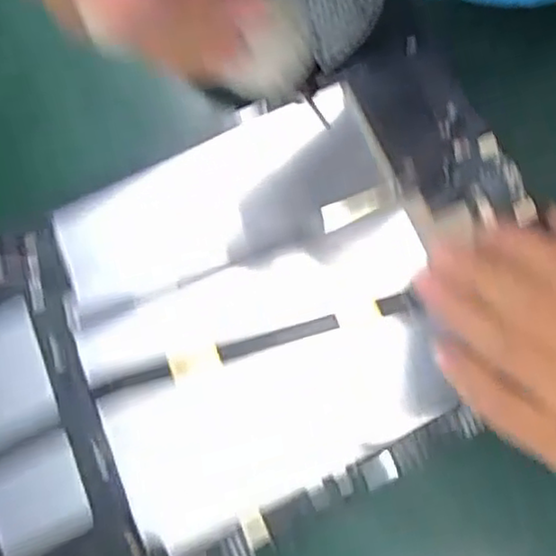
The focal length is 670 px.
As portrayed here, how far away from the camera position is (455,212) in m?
0.26

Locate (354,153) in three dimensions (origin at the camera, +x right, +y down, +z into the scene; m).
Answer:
(0.032, -0.051, 0.270)

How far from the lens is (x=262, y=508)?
0.853ft

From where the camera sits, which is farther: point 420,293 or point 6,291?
point 6,291

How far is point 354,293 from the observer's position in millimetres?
266

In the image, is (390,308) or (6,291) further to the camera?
(6,291)

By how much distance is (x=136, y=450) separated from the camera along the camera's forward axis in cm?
27.1

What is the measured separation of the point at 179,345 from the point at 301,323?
4.6cm

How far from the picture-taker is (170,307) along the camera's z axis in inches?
10.93

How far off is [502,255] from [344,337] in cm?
6.9

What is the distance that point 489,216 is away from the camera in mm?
254

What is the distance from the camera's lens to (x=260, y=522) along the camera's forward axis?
0.26 meters

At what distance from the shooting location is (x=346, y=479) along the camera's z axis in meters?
0.26

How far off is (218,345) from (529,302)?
0.389ft

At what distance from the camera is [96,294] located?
0.28 meters

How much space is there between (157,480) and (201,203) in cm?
10.1

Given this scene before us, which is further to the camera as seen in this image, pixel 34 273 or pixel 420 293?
pixel 34 273

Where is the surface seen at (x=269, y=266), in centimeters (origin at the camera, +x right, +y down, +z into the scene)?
(-0.2, -0.6, 27.5)

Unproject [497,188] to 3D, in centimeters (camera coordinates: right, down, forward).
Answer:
(8.8, -3.6, 25.8)

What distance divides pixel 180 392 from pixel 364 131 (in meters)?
0.12
